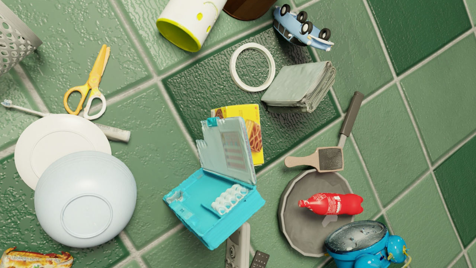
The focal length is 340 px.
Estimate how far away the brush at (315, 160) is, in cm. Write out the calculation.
Edges: (284, 162), (343, 158)
True size parallel to the image plane ≈ 11.5 cm
Size in pixels = √((343 − 284)² + (162 − 158)²) = 59 px
Distance from the camera = focal length × true size ÷ size in pixels = 340 × 11.5 ÷ 59 = 66.3 cm
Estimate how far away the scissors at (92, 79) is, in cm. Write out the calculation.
Edges: (110, 49), (65, 108)
True size parallel to the image plane ≈ 11.9 cm
Size in pixels = √((110 − 65)² + (108 − 49)²) = 74 px
Distance from the camera = focal length × true size ÷ size in pixels = 340 × 11.9 ÷ 74 = 54.7 cm
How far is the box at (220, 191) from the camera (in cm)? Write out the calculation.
Edges: (163, 200), (245, 122)
True size parallel to the image plane ≈ 17.0 cm
Size in pixels = √((245 − 163)² + (200 − 122)²) = 113 px
Distance from the camera = focal length × true size ÷ size in pixels = 340 × 17.0 ÷ 113 = 51.2 cm
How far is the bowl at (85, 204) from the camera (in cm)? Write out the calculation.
Edges: (34, 198), (136, 198)
True size parallel to the image plane ≈ 15.2 cm
Size in pixels = 136 − 34 = 102 px
Distance from the camera = focal length × true size ÷ size in pixels = 340 × 15.2 ÷ 102 = 50.7 cm
